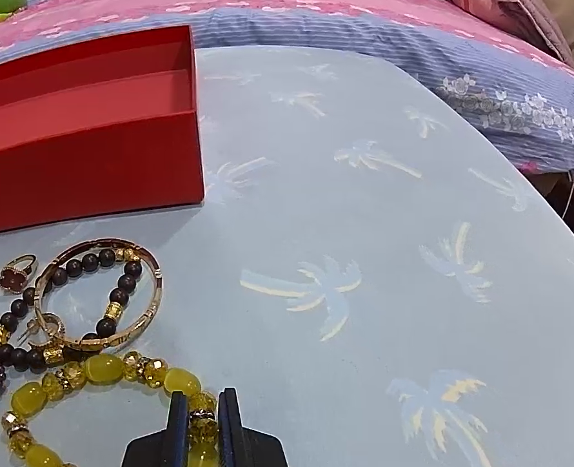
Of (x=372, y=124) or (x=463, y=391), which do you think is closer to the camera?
(x=463, y=391)

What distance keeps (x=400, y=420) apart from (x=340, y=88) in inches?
11.39

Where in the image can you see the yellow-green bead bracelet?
(100,373)

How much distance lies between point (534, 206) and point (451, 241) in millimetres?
96

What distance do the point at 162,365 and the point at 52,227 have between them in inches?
4.38

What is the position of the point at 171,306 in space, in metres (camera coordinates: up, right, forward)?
(-0.029, -0.046, 0.153)

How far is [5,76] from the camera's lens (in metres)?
0.315

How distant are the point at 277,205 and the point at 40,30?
0.569 metres

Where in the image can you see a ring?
[16,276]

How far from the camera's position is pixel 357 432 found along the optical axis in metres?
0.120

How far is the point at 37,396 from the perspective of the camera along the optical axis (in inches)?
4.47

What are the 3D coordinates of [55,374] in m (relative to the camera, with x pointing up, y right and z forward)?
(-0.050, -0.084, 0.121)

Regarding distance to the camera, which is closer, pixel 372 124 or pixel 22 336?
pixel 22 336

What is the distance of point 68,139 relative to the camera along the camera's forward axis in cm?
15.8

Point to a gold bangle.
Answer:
[100,292]

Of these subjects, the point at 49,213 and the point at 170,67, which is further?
the point at 170,67

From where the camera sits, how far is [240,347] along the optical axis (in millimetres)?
141

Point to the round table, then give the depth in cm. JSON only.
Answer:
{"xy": [396, 260], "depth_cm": 18.2}

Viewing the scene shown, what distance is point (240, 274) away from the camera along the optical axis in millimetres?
168

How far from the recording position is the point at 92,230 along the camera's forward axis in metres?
0.184

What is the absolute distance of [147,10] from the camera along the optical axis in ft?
1.706
